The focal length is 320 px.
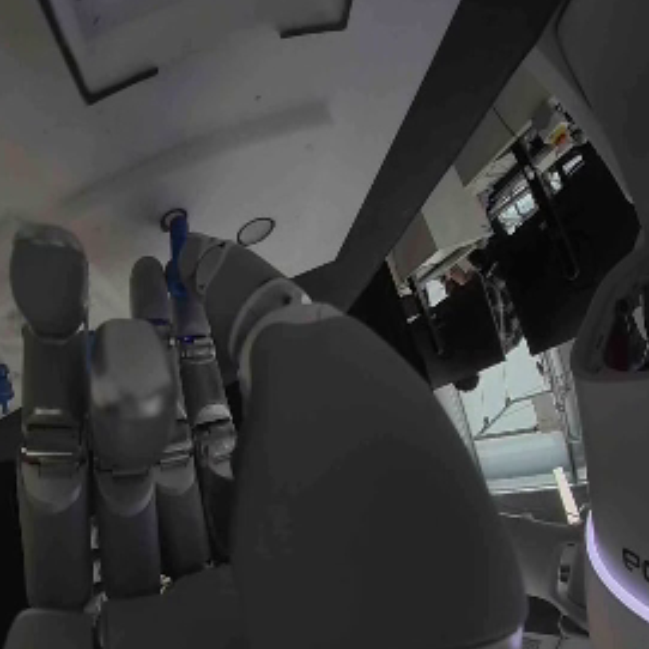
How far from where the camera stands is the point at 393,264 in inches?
61.33

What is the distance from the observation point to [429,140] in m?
0.19

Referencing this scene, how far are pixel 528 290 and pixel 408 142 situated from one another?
1.13 meters

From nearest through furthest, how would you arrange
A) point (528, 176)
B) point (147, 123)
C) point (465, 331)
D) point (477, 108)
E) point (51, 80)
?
point (51, 80), point (147, 123), point (477, 108), point (528, 176), point (465, 331)

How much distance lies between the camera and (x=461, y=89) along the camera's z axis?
0.16 m

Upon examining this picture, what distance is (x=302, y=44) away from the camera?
0.09 metres

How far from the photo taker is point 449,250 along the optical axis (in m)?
1.47

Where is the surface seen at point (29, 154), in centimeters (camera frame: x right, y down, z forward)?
(-8.5, -4.5, 6.6)

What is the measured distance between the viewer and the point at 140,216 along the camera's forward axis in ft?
0.38

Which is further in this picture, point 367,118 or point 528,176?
point 528,176

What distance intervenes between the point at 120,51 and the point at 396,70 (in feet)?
0.36

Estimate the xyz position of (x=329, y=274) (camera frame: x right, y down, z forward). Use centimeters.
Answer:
(0.5, -4.1, 32.8)

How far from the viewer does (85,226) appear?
0.10 m

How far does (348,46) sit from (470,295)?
1617mm

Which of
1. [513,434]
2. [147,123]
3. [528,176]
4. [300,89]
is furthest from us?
[513,434]

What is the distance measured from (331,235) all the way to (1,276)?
0.695 ft

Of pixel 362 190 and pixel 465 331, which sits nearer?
pixel 362 190

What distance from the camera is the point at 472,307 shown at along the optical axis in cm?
153.1

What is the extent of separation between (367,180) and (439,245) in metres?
1.32

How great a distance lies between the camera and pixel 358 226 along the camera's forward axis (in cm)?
25.9

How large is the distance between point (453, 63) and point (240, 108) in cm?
10.6

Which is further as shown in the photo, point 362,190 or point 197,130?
point 362,190

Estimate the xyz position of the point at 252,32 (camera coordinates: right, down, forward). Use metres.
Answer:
(-0.015, -0.057, 0.066)
